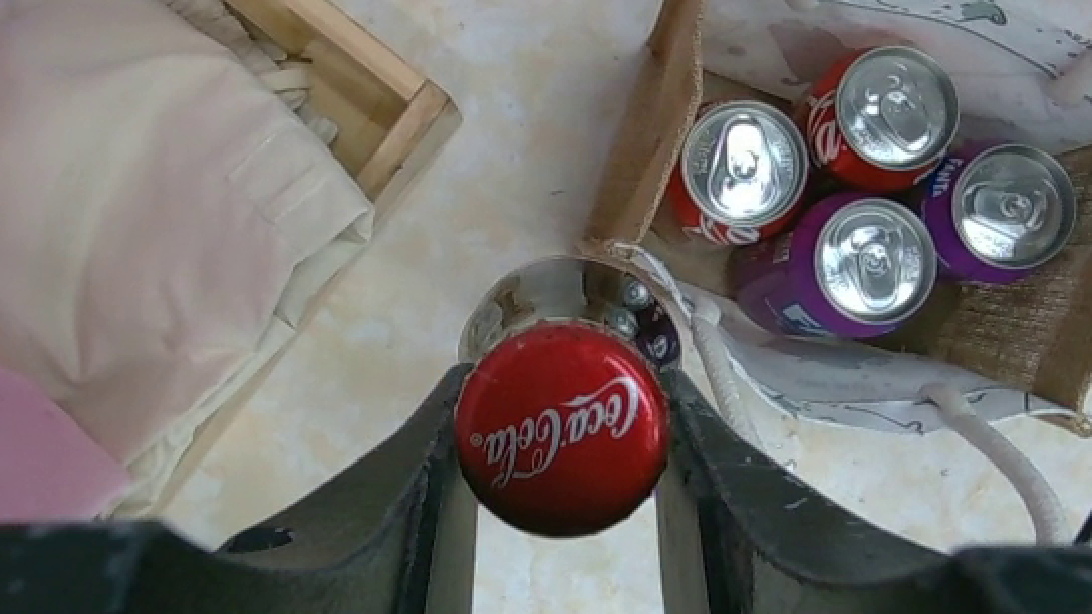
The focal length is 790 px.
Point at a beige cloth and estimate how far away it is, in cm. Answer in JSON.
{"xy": [131, 219], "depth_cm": 37.4}
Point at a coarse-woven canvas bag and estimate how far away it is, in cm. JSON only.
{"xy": [751, 23], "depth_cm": 36.8}
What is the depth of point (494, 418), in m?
0.104
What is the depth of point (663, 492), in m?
0.089
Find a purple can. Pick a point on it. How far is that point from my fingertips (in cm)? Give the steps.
Where the fingertips would meet: pixel (573, 391), depth ≈ 14.9 cm
Purple can: pixel (854, 267), depth ≈ 33.4 cm
Forward = object depth − fingertip depth = 33.4 − 14.9 = 18.5 cm
Right of the fingertips ≈ 12.1 cm
Down from the fingertips ≈ -2.9 cm
Total distance = √(forward² + right² + down²) = √(18.5² + 12.1² + (-2.9)²) = 22.3 cm
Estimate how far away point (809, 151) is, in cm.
35.3
